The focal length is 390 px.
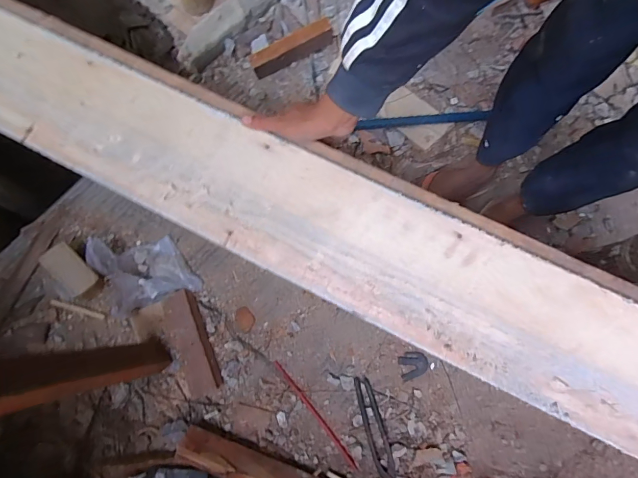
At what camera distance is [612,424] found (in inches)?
15.63

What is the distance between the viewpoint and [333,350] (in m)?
0.817

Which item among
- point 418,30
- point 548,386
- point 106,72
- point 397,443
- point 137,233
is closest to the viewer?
point 418,30

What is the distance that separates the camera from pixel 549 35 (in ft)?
1.618

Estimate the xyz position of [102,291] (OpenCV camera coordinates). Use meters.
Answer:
(-0.467, 0.113, 0.835)

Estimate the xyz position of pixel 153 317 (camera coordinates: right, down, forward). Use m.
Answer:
(-0.350, 0.167, 0.820)

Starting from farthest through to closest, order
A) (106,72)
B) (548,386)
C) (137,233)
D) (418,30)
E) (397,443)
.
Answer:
1. (137,233)
2. (397,443)
3. (106,72)
4. (548,386)
5. (418,30)

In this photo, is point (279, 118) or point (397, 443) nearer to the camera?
point (279, 118)

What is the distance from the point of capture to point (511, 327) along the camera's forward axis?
424mm

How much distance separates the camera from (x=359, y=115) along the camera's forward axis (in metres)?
0.442

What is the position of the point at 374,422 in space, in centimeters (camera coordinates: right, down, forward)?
(11.2, 37.3, 78.4)

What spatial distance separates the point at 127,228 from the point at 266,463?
0.568 m

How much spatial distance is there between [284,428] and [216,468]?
5.67 inches

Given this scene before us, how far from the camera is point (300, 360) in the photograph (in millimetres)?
815

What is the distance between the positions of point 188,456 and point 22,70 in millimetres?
673

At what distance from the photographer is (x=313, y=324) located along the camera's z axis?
2.712 feet

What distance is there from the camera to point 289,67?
3.123 ft

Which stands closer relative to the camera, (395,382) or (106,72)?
(106,72)

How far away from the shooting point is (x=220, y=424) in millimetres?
785

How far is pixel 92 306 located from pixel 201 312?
23.4 centimetres

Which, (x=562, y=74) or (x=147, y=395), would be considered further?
(x=147, y=395)

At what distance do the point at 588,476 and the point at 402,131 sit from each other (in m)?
0.797

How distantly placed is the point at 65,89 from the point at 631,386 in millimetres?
739
